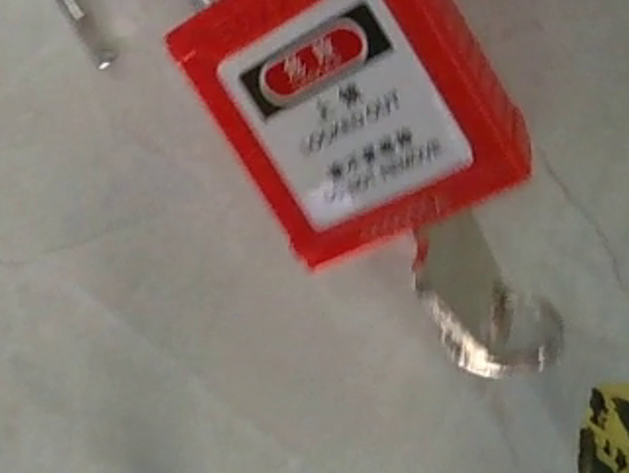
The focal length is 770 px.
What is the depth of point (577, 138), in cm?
12.3
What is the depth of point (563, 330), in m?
0.135
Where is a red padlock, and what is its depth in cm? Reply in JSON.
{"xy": [353, 105], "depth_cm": 11.2}
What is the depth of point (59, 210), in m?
0.163
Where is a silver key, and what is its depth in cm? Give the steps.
Pixel: (481, 311)
Edge pixels: (439, 338), (505, 280)
Span in the image = sqrt((505 - 439)^2 + (338 - 280)^2) = 88 px
Real span: about 1.7 cm
Distance = focal length * real span / span in the image = 770 * 1.7 / 88 = 14.9 cm
